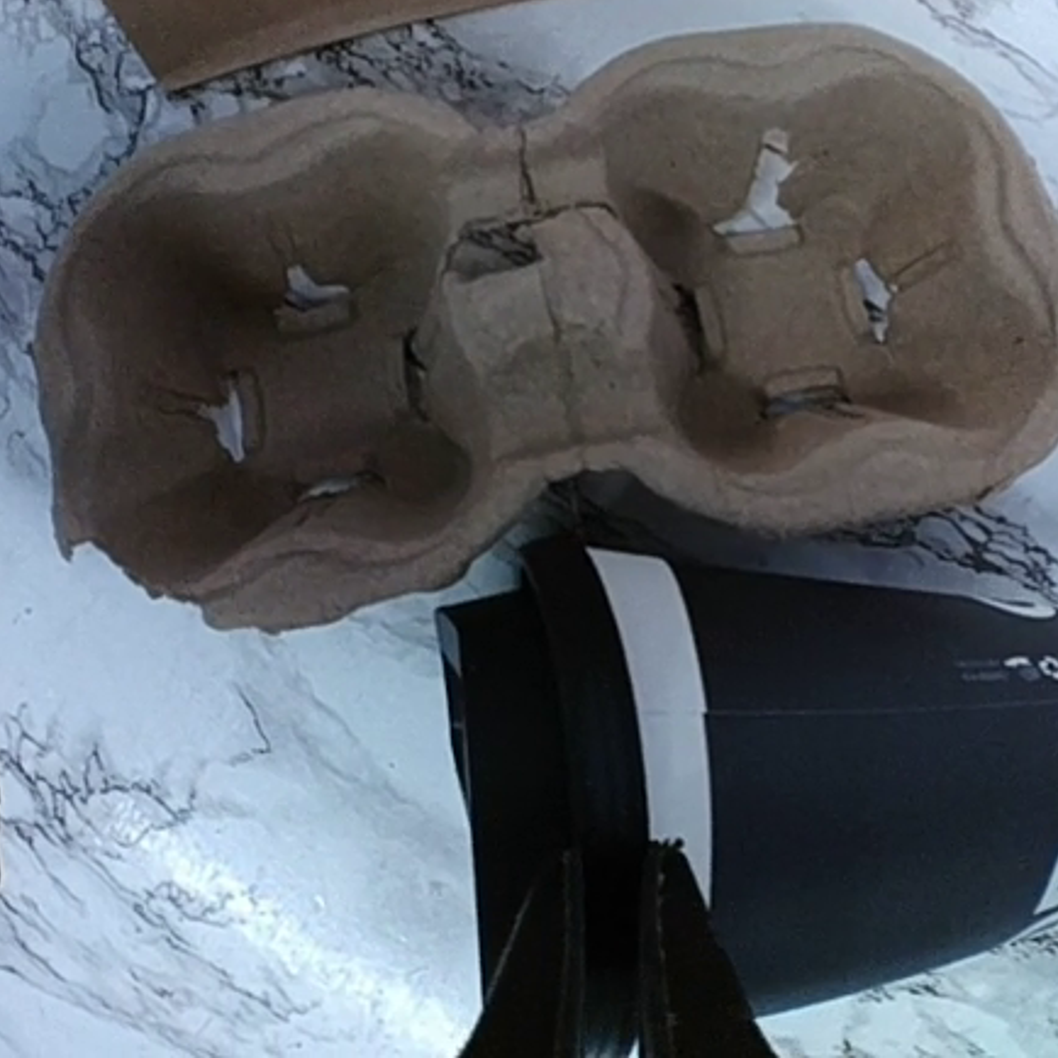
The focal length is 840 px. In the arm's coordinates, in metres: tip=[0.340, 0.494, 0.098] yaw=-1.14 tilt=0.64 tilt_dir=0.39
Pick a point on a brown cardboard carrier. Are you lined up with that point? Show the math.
Brown cardboard carrier: pixel (442, 315)
Spot straight below the gripper: (608, 892)
Gap right in the image ≈ -0.028 m
Gap up in the image ≈ 0.090 m
Image right, in the arm's axes = (cos(yaw), sin(yaw)) = (cos(-1.14), sin(-1.14)) = (0.418, -0.909)
Image up, in the arm's axes = (-sin(yaw), cos(yaw)) = (0.909, 0.418)
Move = gap right · image right + gap up · image up = -0.028 · (0.418, -0.909) + 0.090 · (0.909, 0.418) = (0.070, 0.063) m
New position = tip + move = (0.340, 0.494) + (0.070, 0.063) = (0.410, 0.557) m
Distance to move = √(0.070² + 0.063²) = 0.094 m
Lined up (within 0.02 m)? 0.094 ≥ 0.02, so no
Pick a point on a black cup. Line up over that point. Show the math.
Black cup: pixel (898, 778)
Spot straight below the gripper: (608, 892)
Gap right in the image ≈ 0.041 m
Gap up in the image ≈ 0.010 m
Image right, in the arm's axes = (cos(yaw), sin(yaw)) = (cos(-1.14), sin(-1.14)) = (0.418, -0.909)
Image up, in the arm's axes = (-sin(yaw), cos(yaw)) = (0.909, 0.418)
Move = gap right · image right + gap up · image up = 0.041 · (0.418, -0.909) + 0.010 · (0.909, 0.418) = (0.026, -0.033) m
New position = tip + move = (0.340, 0.494) + (0.026, -0.033) = (0.366, 0.461) m
Distance to move = √(0.026² + (-0.033)²) = 0.042 m
Lined up before the move (within 0.02 m)? 0.042 ≥ 0.02, so no
